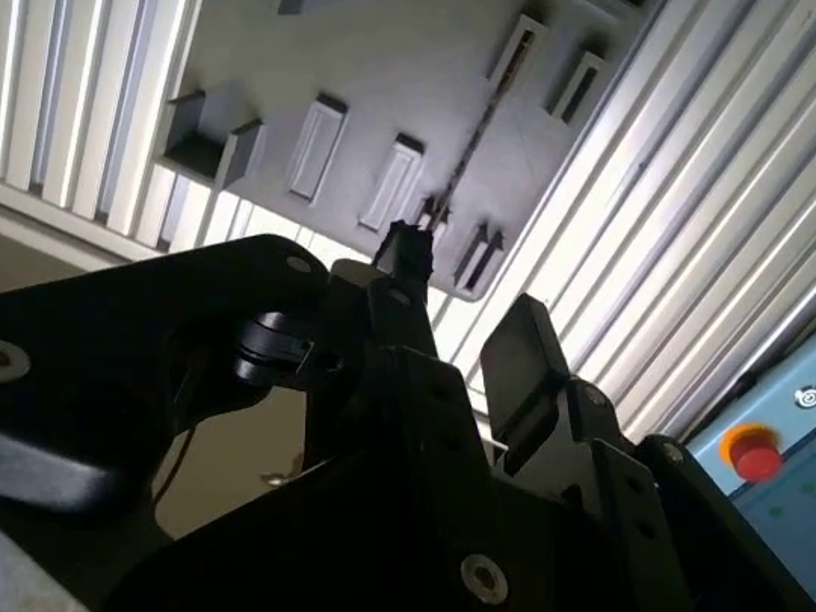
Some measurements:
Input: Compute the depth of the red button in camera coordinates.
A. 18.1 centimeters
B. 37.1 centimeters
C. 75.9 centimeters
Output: B
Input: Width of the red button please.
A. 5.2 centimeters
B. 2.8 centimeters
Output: B
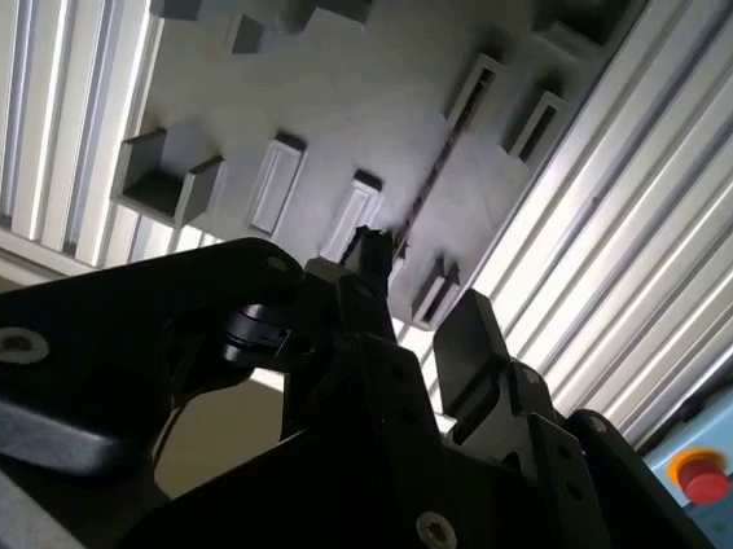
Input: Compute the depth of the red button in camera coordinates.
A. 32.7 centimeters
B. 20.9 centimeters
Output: A
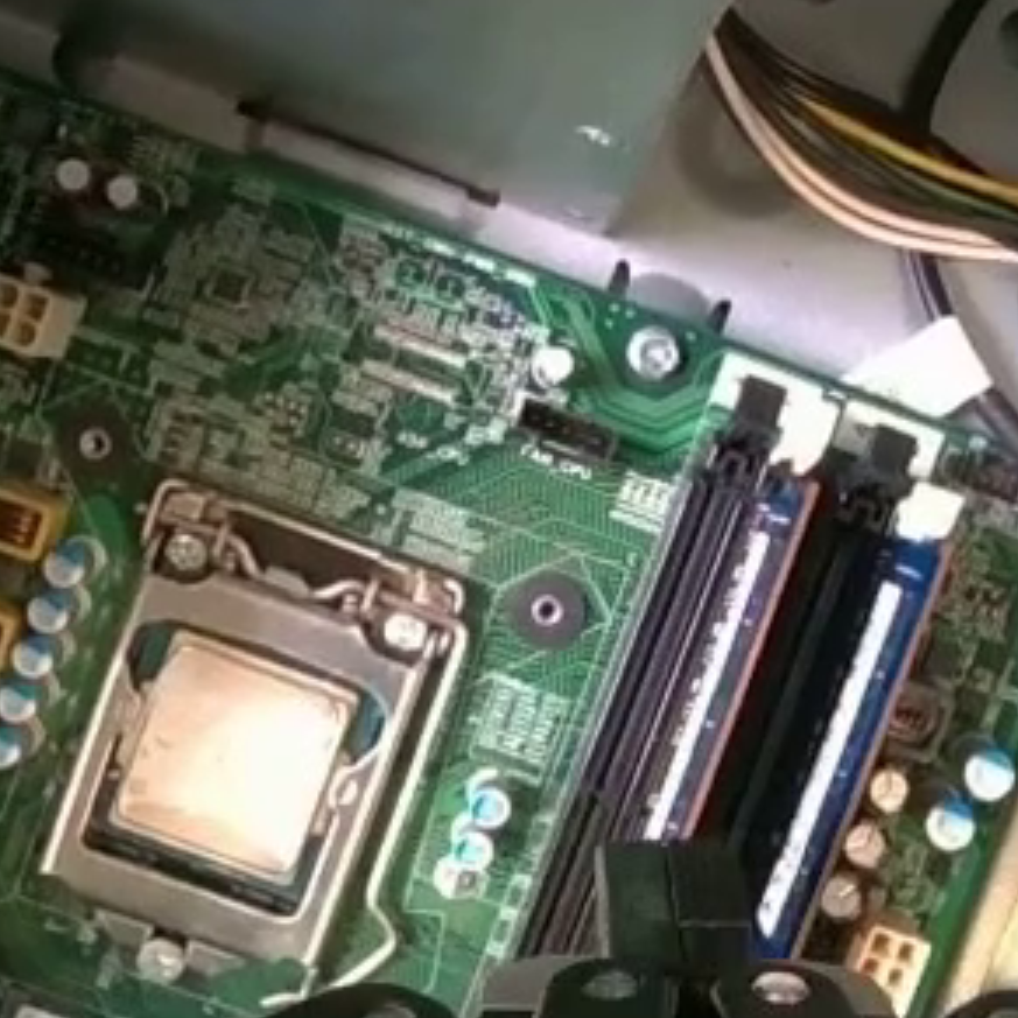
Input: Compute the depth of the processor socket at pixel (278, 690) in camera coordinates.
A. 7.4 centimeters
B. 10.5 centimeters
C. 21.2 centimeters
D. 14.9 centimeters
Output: C
